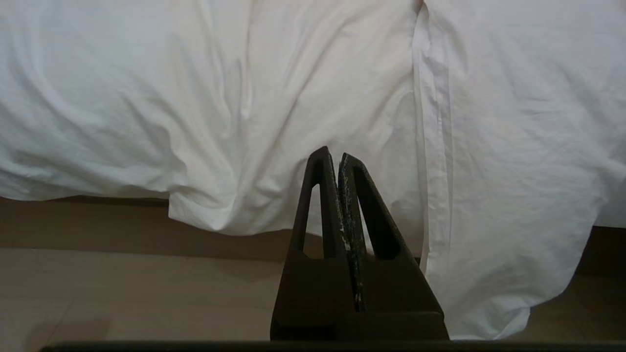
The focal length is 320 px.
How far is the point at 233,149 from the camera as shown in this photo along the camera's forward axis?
0.437m

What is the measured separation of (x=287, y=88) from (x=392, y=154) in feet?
0.542

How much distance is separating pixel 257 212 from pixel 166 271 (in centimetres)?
52.6

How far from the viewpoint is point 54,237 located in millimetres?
810

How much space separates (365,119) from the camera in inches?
15.85

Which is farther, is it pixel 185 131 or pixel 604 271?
pixel 604 271

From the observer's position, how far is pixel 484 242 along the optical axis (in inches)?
16.93

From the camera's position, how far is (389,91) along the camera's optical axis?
41.2 centimetres

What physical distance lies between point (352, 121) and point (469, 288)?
302 mm

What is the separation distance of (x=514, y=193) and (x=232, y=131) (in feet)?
1.249

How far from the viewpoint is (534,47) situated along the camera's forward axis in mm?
405

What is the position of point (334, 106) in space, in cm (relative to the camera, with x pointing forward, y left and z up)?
(40.0, -2.6, 9.0)

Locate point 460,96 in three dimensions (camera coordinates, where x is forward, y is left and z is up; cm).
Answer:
(39.8, -18.5, 10.4)

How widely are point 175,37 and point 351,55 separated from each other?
0.775ft

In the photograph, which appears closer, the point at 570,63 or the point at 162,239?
the point at 570,63

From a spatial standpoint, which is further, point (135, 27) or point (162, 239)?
point (162, 239)

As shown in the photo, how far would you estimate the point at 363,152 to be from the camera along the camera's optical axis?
40.8 centimetres

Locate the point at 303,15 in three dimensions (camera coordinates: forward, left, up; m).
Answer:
(0.460, 0.016, 0.236)

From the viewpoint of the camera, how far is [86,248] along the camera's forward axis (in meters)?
0.839

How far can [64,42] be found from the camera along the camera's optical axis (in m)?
0.412

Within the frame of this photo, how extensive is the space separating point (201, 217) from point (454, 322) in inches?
17.29
